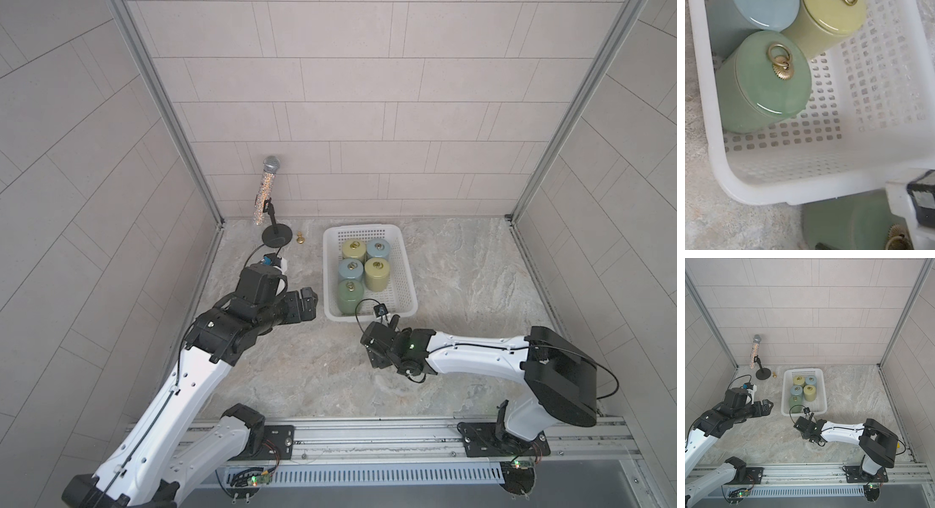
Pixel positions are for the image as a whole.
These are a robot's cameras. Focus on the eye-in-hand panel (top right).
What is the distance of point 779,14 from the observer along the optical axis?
305mm

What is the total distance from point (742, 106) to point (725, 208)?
11.4 centimetres

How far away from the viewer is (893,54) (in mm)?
392

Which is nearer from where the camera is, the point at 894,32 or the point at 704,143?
the point at 704,143

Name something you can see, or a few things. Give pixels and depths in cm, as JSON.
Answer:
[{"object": "basket", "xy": [769, 191], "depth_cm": 25.8}, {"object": "canister", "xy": [852, 230], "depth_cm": 32.1}]

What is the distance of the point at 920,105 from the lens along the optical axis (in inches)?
14.97

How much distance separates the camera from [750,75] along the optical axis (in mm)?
276

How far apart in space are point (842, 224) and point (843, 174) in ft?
0.175

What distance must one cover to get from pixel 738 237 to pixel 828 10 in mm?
237

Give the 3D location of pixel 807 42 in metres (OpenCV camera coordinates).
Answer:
(-0.006, -0.083, 0.357)

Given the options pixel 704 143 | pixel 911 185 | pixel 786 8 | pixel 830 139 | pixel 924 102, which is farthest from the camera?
pixel 830 139

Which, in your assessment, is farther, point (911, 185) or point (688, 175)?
point (688, 175)

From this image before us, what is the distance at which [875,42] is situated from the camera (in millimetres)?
405

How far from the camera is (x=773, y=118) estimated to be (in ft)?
0.948

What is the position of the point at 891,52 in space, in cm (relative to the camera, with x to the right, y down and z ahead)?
(8.4, -7.6, 39.3)

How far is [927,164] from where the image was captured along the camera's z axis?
1.176 ft

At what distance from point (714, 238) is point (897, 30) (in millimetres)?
286

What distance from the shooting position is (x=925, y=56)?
38.4 centimetres
